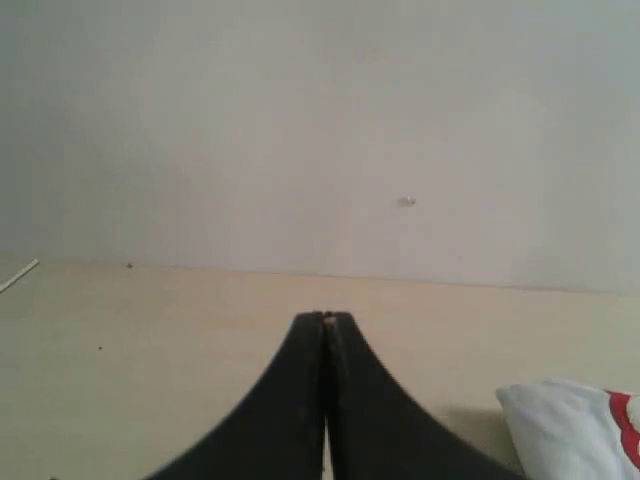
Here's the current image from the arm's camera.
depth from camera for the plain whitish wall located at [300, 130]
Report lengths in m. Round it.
0.62m
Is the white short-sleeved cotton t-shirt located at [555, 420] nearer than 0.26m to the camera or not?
No
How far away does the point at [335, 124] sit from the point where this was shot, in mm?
623mm
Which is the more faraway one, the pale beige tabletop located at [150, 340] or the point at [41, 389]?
The pale beige tabletop located at [150, 340]
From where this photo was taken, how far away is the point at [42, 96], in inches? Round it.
24in
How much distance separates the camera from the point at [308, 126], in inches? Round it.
25in
